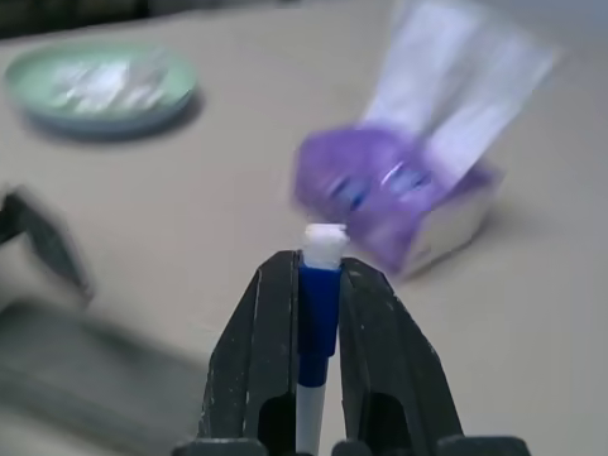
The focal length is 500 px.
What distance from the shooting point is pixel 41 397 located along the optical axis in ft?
0.809

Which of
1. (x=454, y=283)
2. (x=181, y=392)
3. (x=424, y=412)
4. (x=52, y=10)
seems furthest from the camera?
(x=52, y=10)

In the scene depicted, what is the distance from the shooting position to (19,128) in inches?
17.68

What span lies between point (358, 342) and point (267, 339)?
17mm

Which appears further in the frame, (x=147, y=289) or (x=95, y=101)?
(x=95, y=101)

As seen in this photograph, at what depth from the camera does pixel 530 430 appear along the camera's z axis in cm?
27.6

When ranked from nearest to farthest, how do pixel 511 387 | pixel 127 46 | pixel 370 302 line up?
pixel 370 302, pixel 511 387, pixel 127 46

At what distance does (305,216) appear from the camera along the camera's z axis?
15.61 inches

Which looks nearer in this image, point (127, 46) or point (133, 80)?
point (133, 80)

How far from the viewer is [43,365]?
24.0 centimetres

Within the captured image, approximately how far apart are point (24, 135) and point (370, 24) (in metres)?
0.563

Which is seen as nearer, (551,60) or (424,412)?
(424,412)

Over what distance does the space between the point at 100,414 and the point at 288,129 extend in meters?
0.338

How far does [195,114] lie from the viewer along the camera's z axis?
50.8cm

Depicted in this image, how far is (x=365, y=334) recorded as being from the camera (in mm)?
95

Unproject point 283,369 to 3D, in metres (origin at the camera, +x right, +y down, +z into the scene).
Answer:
(-0.004, 0.024, 0.085)

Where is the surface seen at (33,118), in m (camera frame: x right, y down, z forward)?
(-0.266, -0.109, 0.466)

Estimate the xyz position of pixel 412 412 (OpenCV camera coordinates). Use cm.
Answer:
(1.7, 2.8, 7.7)

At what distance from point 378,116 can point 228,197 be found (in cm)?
13.4

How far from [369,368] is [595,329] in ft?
1.035

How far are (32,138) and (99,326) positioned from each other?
26.2 centimetres

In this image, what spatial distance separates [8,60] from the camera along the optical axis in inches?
22.11

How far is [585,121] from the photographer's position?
23.32 inches
